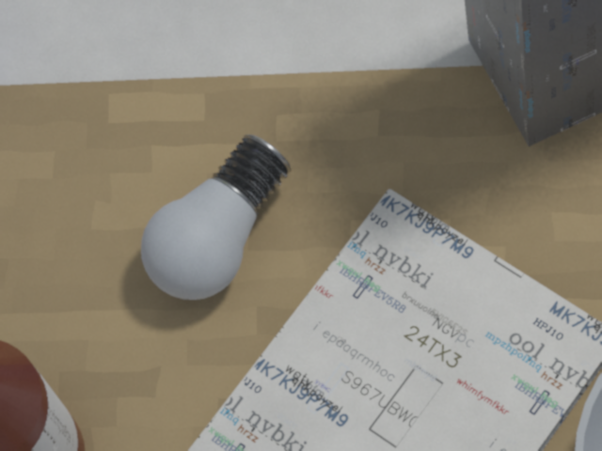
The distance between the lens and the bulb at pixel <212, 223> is 861 mm.
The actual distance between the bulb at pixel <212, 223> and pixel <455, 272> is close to 104 mm.
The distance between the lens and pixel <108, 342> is 889 mm.
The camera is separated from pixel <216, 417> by 859 mm.
